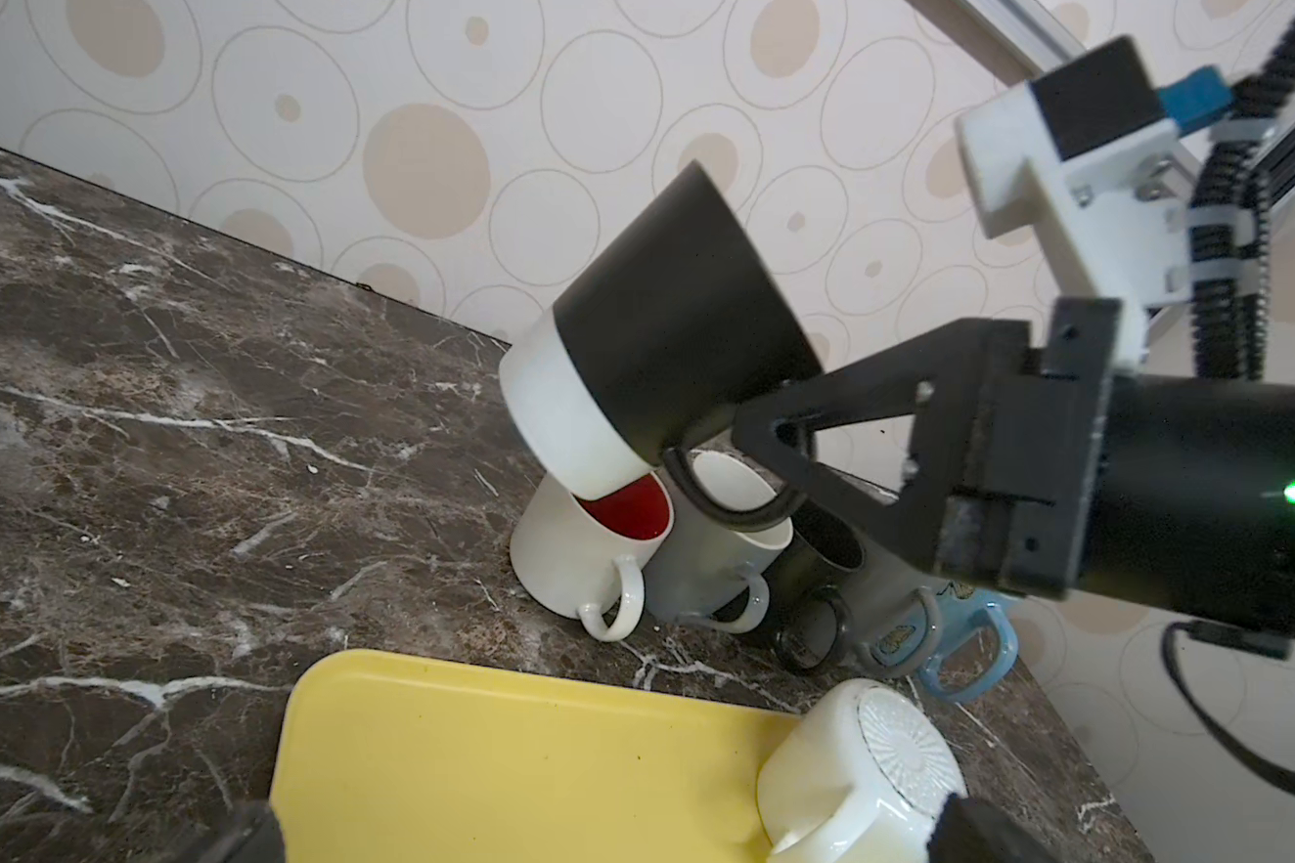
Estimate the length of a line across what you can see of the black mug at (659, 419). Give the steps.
Real span ≈ 10.0 cm
Opposite edges: (585, 496), (781, 295)
Apparent span = √((781 − 585)² + (496 − 295)²) = 281 px
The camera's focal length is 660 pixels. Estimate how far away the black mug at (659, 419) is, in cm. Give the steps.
Depth = focal length × real span / apparent span = 660 × 10.0 / 281 = 23.5 cm
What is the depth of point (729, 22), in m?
0.532
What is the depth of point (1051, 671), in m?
0.770
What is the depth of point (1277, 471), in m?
0.143
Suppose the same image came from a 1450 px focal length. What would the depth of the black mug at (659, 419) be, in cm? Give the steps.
Depth = focal length × real span / apparent span = 1450 × 10.0 / 281 = 51.6 cm
